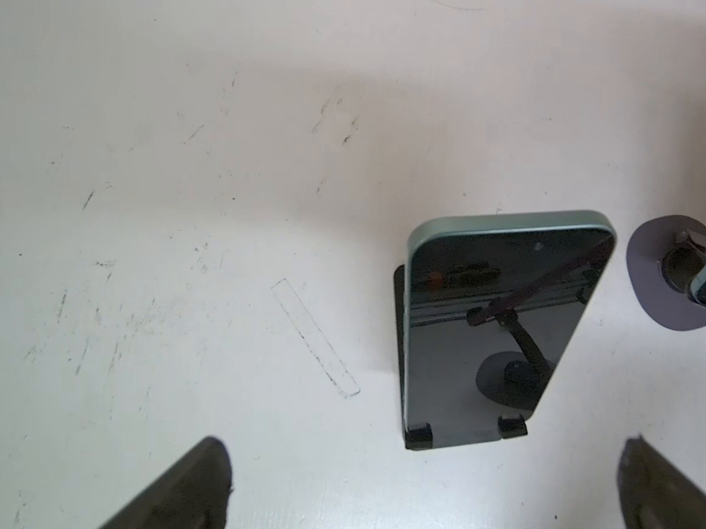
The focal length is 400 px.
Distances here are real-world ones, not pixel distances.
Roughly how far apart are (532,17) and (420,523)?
0.376 metres

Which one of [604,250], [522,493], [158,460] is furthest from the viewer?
[158,460]

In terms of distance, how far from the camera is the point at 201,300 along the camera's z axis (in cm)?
30.0

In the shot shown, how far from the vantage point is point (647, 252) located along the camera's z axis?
0.277 metres

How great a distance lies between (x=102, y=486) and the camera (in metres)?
0.288

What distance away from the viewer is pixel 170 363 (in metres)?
0.296

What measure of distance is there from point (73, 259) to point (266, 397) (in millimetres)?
158

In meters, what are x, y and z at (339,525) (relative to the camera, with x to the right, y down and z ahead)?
(-0.005, 0.153, 0.271)

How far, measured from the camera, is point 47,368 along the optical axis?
302 mm

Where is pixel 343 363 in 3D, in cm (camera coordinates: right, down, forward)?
(-0.3, 6.2, 28.6)

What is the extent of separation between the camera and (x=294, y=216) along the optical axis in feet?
0.994

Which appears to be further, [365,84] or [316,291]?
[365,84]

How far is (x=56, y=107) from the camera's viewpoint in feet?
1.082

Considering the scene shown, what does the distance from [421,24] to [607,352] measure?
0.934 ft

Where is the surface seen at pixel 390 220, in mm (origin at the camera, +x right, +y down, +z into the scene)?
(30, -31, 297)

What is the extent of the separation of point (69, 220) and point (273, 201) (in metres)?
0.136

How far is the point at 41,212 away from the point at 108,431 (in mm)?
147

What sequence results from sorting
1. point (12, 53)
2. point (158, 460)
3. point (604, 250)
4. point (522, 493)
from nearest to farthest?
point (604, 250)
point (522, 493)
point (158, 460)
point (12, 53)

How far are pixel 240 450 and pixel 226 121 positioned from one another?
21.5 centimetres

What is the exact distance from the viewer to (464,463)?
0.269m

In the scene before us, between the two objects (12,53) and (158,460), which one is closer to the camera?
(158,460)

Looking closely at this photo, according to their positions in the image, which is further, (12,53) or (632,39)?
(12,53)

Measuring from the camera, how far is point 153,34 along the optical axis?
334 millimetres
